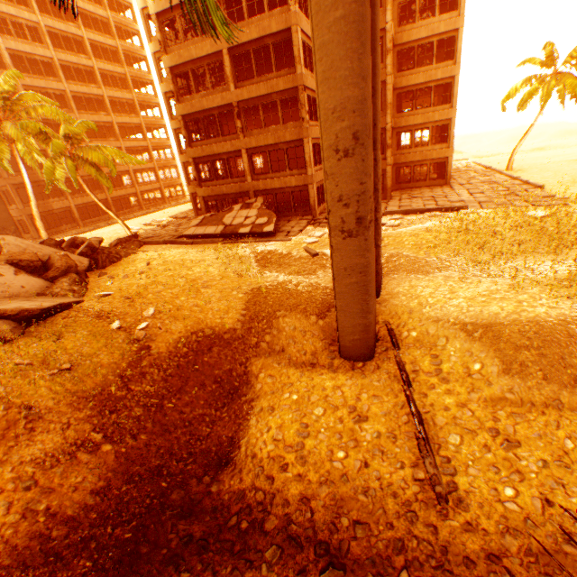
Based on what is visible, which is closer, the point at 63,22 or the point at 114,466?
the point at 114,466

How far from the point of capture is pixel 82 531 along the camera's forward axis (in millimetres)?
5359

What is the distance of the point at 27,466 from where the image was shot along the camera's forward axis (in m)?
5.78

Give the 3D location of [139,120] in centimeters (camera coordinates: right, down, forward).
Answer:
(-2182, -2459, 4219)

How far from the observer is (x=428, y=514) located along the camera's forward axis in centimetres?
562

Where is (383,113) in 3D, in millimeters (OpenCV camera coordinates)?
(7227, -13324, 21922)

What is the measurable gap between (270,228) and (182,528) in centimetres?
1598

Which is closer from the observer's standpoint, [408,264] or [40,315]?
[40,315]

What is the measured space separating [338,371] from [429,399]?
2.81m

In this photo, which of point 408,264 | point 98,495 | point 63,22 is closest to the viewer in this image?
point 98,495

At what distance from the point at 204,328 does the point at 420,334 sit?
7.59 m

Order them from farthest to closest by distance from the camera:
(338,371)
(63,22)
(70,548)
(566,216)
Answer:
(63,22) > (566,216) > (338,371) > (70,548)

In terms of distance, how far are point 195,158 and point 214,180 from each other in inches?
88.8

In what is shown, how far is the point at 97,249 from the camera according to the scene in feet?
50.8

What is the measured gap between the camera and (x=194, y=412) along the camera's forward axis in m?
8.27

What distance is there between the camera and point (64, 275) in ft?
38.9

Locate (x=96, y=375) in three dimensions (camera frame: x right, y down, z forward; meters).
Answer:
(-5.21, 2.36, 7.81)

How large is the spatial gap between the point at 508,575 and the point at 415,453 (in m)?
2.34

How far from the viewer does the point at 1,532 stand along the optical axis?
4.92 meters

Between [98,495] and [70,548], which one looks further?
[98,495]

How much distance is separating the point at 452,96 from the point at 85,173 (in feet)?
132

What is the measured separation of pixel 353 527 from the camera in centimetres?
559

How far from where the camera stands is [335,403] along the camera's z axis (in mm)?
8312
